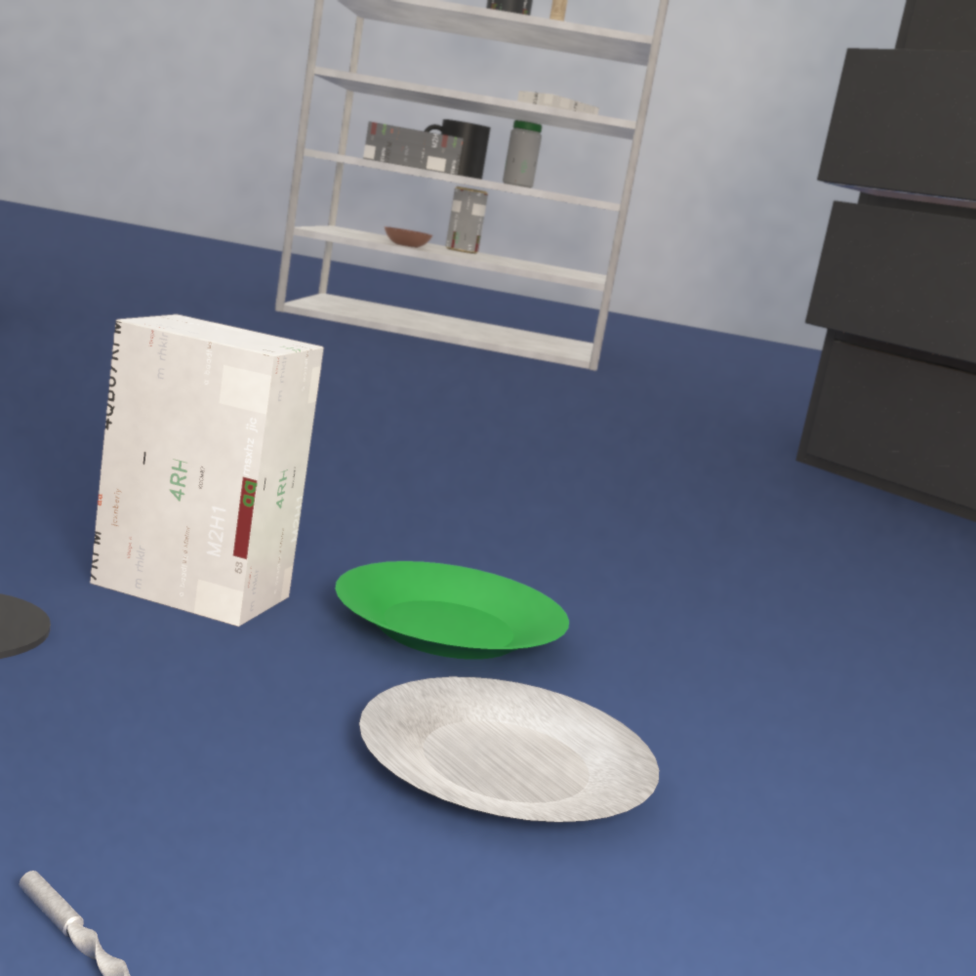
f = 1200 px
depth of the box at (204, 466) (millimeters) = 704
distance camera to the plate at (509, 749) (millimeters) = 613
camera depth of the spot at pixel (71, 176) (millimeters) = 3576
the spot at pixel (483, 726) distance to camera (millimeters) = 633
